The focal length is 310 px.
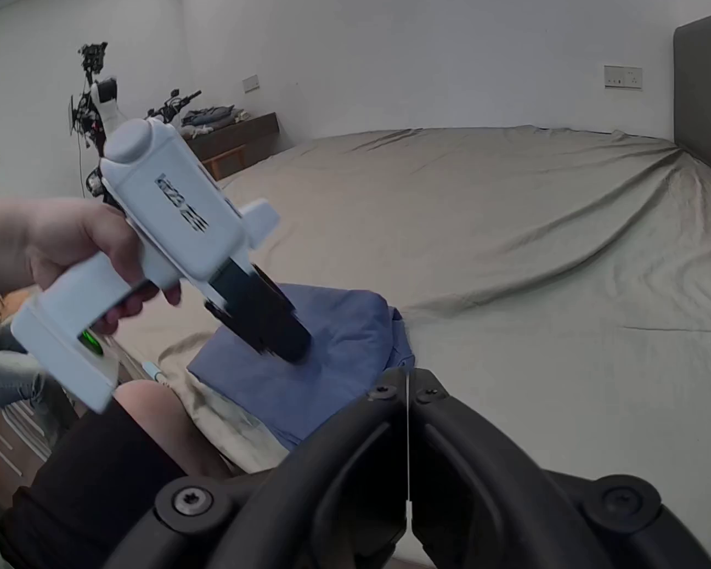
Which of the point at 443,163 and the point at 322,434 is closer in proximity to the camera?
the point at 322,434

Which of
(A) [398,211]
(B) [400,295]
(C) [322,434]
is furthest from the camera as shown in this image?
(A) [398,211]

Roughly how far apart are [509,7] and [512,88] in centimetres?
37.7

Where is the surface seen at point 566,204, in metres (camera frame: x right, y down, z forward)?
(0.401, -0.144, 0.487)

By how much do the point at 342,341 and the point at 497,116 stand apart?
1.336 meters

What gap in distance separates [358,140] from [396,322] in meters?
1.313

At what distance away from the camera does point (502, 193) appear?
0.595m

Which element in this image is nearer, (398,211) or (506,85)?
(398,211)

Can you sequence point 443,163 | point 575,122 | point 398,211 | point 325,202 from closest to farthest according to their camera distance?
point 398,211
point 325,202
point 443,163
point 575,122

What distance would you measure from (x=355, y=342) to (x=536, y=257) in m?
0.286

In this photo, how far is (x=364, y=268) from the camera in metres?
0.484

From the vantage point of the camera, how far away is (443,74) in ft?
3.831

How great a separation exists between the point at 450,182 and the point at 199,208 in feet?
2.099

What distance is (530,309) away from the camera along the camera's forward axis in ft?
1.049

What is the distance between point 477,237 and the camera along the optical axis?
475 mm

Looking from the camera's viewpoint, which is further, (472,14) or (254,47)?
(254,47)

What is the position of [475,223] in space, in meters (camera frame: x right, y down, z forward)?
(0.212, -0.107, 0.515)

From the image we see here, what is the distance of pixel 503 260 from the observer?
409 mm

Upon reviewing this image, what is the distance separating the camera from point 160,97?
1.937 m

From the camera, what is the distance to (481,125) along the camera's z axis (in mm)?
1224

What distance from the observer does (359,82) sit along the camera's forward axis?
141.2 centimetres

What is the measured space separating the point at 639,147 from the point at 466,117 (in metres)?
0.798

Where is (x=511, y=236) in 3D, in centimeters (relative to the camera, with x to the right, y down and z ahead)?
(24.9, -7.3, 45.0)
